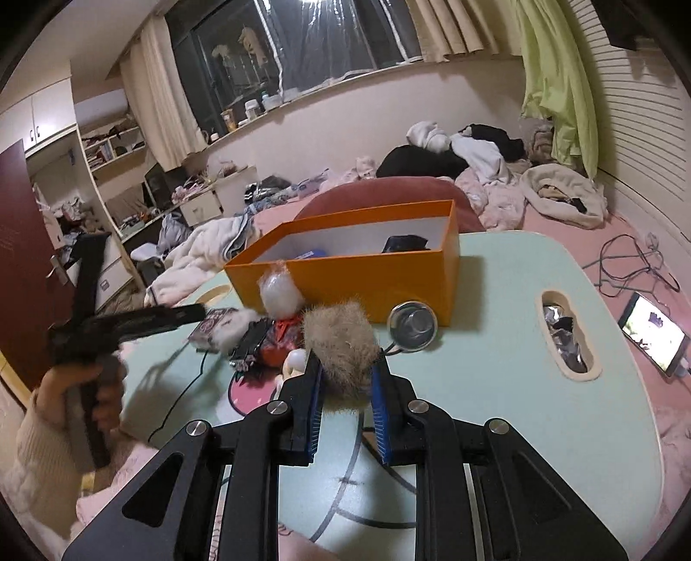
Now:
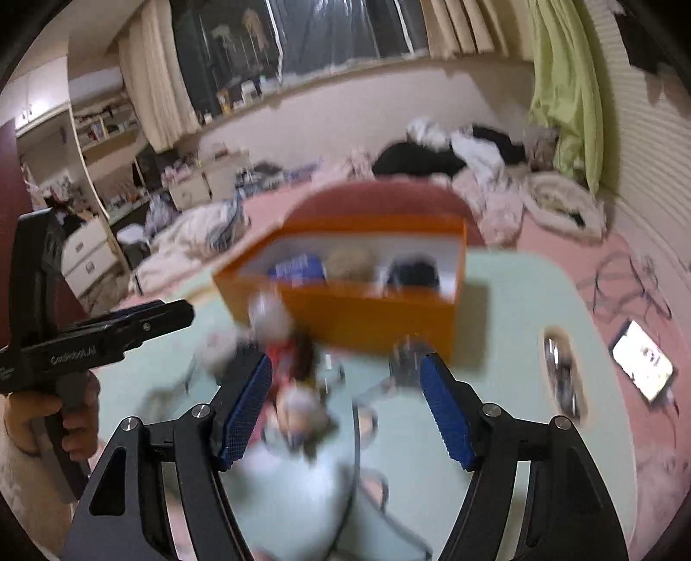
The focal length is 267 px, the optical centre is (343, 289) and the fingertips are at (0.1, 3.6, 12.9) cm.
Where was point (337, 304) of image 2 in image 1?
[338, 274]
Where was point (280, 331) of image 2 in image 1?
[289, 307]
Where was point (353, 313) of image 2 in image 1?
[354, 282]
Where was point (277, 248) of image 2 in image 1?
[285, 243]
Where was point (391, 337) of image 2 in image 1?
[390, 304]
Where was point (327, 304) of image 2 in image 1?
[330, 277]
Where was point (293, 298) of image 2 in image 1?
[299, 274]
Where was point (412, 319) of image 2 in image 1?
[406, 284]
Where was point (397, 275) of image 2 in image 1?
[391, 244]
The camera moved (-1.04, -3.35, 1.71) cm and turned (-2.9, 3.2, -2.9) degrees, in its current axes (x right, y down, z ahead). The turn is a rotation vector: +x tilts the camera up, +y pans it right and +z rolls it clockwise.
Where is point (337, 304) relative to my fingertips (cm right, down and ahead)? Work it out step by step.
Same point in image 1: (338, 274)
Lens distortion: small
Corrected for the turn = (338, 274) rotated by (2.9, -3.2, 2.9) degrees = (324, 260)
Shift in y = 260 − 304 = -44 px
Pixels from centre = 260 − 289 = -29 px
Depth = (focal length × move down − pixels from centre × move ahead) / shift = (267 × (-3.35) − (-29) × 1.71) / (-44) = (-894.45 − (-49.59)) / (-44) = -844.86 / (-44) = 19.2 cm
Right of the camera = (x − centre x) × depth / focal length = (337 − 343) × 19.2 / 267 = -0.4 cm
Down from the camera = (y − centre y) × depth / focal length = (304 − 289) × 19.2 / 267 = 1.1 cm
From the fingertips = (right, down, depth) − fingertips = (-0.4, 1.1, 19.2) − (0.1, 3.6, 12.9) = (-0.5, -2.5, 6.3) cm
Between the fingers? no
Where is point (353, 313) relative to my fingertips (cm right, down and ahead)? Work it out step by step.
Same point in image 1: (354, 282)
Lens distortion: small
Corrected for the turn = (354, 282) rotated by (2.9, -3.2, 2.9) degrees = (340, 269)
Shift in y = 269 − 313 = -44 px
Pixels from centre = 269 − 289 = -20 px
Depth = (focal length × move down − pixels from centre × move ahead) / shift = (267 × (-3.35) − (-20) × 1.71) / (-44) = (-894.45 − (-34.2)) / (-44) = -860.25 / (-44) = 19.6 cm
Right of the camera = (x − centre x) × depth / focal length = (353 − 343) × 19.6 / 267 = 0.7 cm
Down from the camera = (y − centre y) × depth / focal length = (313 − 289) × 19.6 / 267 = 1.8 cm
From the fingertips = (right, down, depth) − fingertips = (0.7, 1.8, 19.6) − (0.1, 3.6, 12.9) = (0.6, -1.8, 6.7) cm
Between the fingers? no
